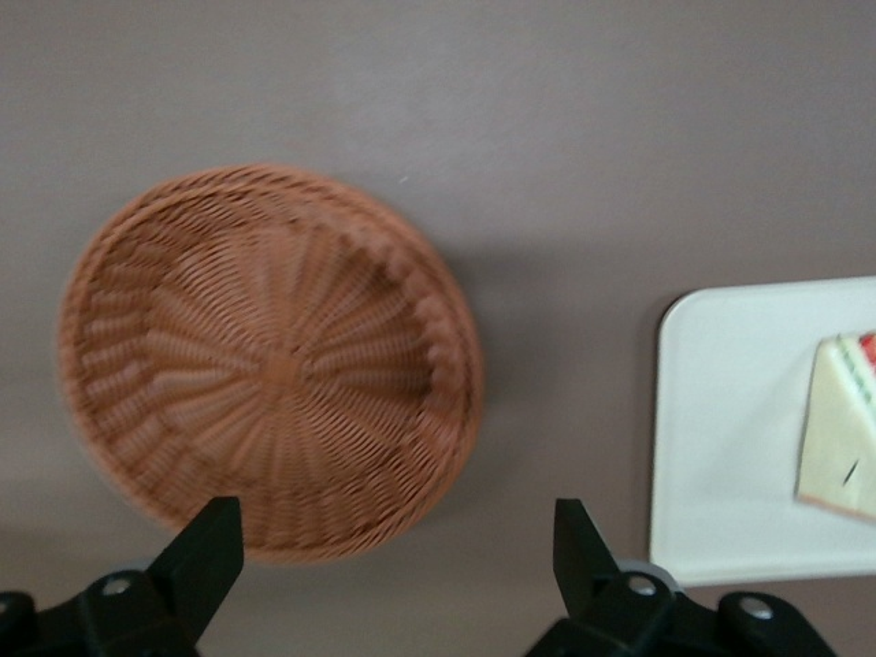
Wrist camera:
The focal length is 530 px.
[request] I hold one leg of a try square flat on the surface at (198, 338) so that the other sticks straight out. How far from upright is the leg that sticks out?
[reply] 2 degrees.
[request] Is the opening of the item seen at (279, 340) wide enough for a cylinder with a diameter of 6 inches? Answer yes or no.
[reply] Yes.
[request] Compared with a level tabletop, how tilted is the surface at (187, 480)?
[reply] 49 degrees.
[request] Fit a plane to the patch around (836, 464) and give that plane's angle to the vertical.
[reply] 64 degrees.
